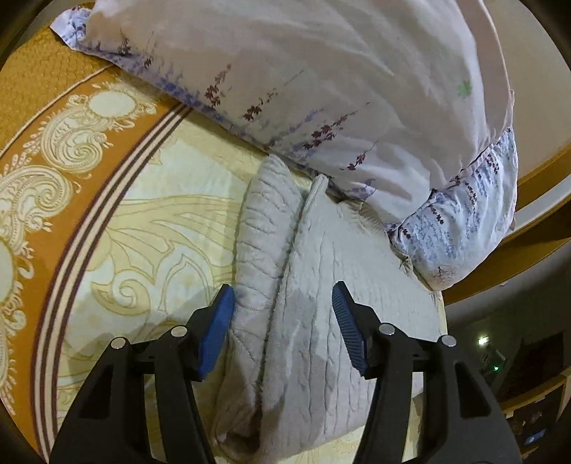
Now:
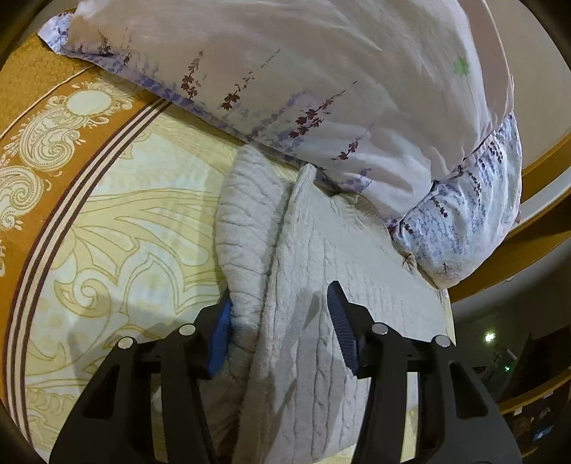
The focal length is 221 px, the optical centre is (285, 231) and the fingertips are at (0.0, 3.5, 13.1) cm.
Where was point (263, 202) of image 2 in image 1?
[284, 210]
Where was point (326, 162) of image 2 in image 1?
[335, 171]
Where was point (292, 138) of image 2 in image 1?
[306, 149]
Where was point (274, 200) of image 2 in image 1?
[293, 208]
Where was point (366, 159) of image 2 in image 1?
[371, 170]
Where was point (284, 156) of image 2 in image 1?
[297, 165]
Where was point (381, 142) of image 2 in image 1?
[386, 155]
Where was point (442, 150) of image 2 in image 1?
[441, 162]
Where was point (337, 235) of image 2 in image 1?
[343, 238]
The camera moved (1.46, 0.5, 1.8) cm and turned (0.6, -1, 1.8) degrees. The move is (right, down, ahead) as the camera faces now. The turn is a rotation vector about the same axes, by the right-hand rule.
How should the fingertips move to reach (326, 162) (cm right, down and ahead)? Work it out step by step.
In image 1: (335, 171)
Lens distortion: small
Without the rotation = (335, 171) rotated by (-0.6, 1, -1.8) degrees = (337, 172)
Parallax in x = 337 - 326 = 11 px
Pixels from centre = 337 - 285 = 52 px
Depth = (focal length * move right - pixels from centre * move ahead) / parallax = (221 * 1.46 - 52 * 1.8) / 11 = (322.66 - 93.6) / 11 = 229.06 / 11 = 20.8 cm
Right of the camera ~ 4.1 cm
Down from the camera ~ -6.9 cm
From the fingertips = (right, down, depth) - fingertips = (4.1, -6.9, 20.8) - (0.0, 3.5, 13.1) = (4.1, -10.4, 7.7) cm
Is that point where the fingertips would close? no
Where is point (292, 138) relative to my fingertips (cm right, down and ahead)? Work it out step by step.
In image 1: (306, 149)
Lens distortion: small
Without the rotation = (306, 149) rotated by (-0.6, 1, -1.8) degrees = (307, 151)
Parallax in x = 307 - 292 = 15 px
Pixels from centre = 307 - 285 = 22 px
Depth = (focal length * move right - pixels from centre * move ahead) / parallax = (221 * 1.46 - 22 * 1.8) / 15 = (322.66 - 39.6) / 15 = 283.06 / 15 = 18.9 cm
Right of the camera ~ 0.7 cm
Down from the camera ~ -8.5 cm
From the fingertips = (right, down, depth) - fingertips = (0.7, -8.5, 18.9) - (0.0, 3.5, 13.1) = (0.7, -12.0, 5.8) cm
Is that point where the fingertips would close? no
